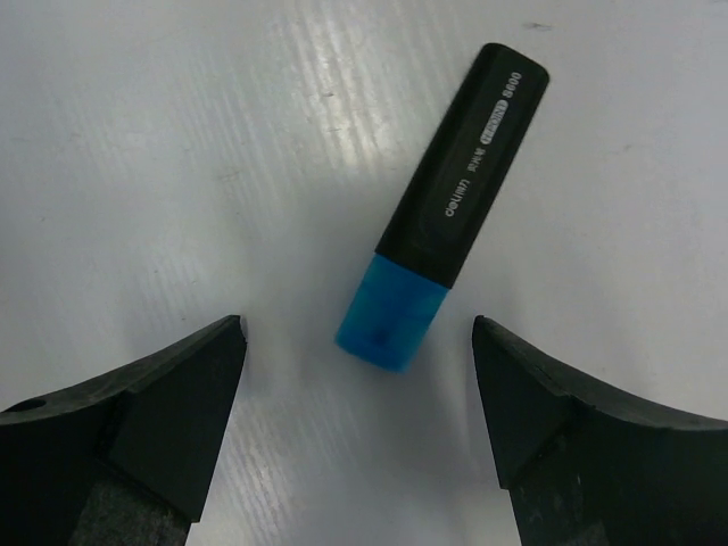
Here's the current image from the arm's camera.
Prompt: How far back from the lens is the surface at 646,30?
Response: That's 0.142 meters.

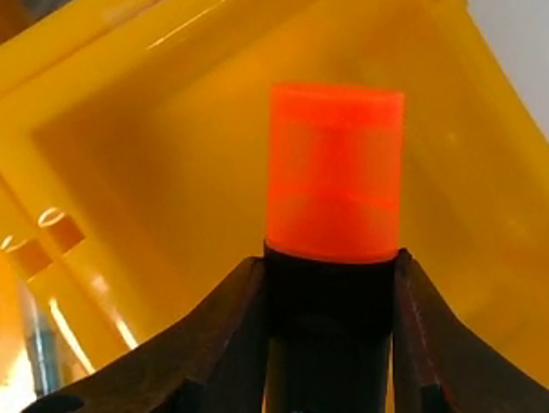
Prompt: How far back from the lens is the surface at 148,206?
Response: That's 0.252 meters.

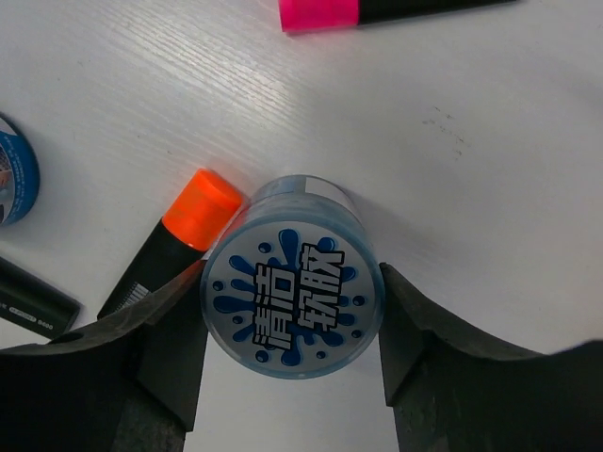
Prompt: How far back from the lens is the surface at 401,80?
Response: That's 0.169 meters.

